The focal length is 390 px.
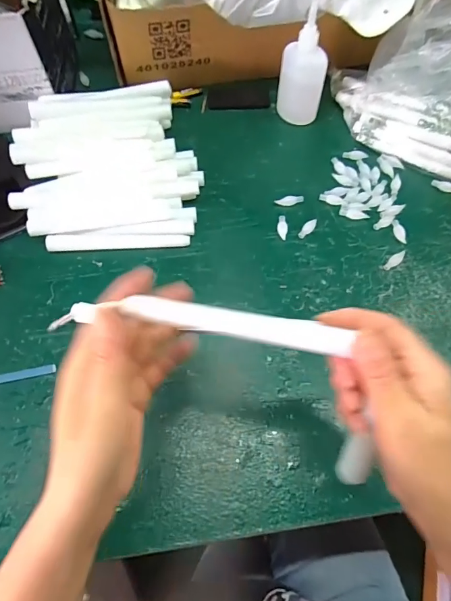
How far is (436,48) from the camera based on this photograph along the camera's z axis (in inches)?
17.33

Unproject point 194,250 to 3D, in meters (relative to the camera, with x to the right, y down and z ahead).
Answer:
(-0.034, -0.054, 0.433)

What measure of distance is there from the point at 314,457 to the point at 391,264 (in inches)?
8.45

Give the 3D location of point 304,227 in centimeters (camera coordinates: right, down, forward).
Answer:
(8.8, -8.1, 44.0)

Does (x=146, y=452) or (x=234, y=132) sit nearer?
(x=146, y=452)

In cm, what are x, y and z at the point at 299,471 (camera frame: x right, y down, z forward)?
(6.1, 14.2, 32.8)

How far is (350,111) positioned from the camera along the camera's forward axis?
0.506 m

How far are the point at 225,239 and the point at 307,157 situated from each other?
15.8cm

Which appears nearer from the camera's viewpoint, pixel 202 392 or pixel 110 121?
pixel 202 392

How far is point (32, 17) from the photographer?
41.4 cm

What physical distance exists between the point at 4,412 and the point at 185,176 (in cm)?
30.4

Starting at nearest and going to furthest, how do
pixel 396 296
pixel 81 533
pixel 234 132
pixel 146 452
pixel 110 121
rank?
pixel 81 533, pixel 146 452, pixel 396 296, pixel 110 121, pixel 234 132

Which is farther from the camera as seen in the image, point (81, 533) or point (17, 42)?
point (17, 42)

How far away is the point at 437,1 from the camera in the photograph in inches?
16.44

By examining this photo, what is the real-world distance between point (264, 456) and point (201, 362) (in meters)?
0.100

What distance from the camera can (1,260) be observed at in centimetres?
42.7

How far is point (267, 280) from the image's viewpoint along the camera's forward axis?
41.5cm

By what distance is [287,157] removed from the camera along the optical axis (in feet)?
1.617

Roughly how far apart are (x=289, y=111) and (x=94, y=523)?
0.492 metres

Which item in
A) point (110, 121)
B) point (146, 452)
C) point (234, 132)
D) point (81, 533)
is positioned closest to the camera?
point (81, 533)

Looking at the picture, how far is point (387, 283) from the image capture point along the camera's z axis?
1.347 ft

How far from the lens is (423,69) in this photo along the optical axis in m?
0.452

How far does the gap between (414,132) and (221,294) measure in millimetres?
299
